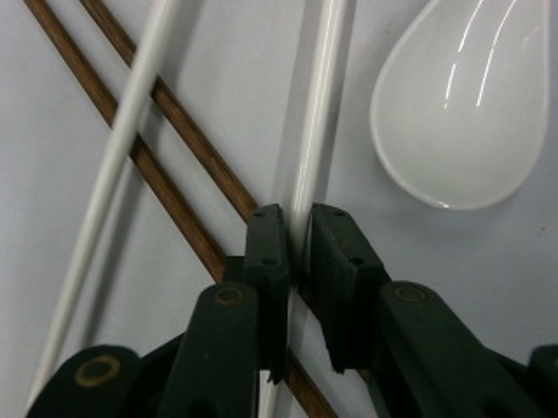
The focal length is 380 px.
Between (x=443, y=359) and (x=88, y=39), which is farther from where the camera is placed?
(x=88, y=39)

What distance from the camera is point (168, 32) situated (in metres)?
0.114

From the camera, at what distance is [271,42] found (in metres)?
0.112

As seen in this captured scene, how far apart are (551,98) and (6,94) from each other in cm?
16.6

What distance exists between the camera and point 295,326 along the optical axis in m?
0.113

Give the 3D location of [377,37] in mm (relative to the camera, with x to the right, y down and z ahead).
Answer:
(28, -49, 109)

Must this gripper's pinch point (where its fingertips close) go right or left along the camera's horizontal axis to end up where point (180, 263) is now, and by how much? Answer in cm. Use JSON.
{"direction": "left", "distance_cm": 3.7}

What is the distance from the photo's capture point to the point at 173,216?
0.383ft

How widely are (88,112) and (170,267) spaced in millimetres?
56

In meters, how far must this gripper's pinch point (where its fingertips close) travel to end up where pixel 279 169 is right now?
0.020

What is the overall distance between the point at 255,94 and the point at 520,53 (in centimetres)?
7.0

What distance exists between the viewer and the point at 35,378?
0.421 feet

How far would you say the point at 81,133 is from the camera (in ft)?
0.393

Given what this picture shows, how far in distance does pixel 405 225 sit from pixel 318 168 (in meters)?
0.031

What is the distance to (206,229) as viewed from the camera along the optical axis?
0.119 meters

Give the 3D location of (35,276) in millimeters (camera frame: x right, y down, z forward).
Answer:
(-84, 23, 126)

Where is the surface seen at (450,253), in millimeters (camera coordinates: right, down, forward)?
(50, 13, 113)

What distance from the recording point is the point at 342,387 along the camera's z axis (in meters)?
0.120

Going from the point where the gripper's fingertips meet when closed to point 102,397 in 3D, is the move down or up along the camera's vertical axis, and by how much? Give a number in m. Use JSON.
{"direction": "down", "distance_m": 0.017}

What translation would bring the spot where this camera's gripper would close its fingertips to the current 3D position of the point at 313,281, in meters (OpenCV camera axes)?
(0.003, 0.010, -0.020)

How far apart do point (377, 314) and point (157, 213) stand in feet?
0.257

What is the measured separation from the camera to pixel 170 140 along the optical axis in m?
0.117

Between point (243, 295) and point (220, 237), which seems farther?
point (220, 237)

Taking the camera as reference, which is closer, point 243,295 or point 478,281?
point 243,295

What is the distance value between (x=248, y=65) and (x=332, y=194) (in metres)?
0.046
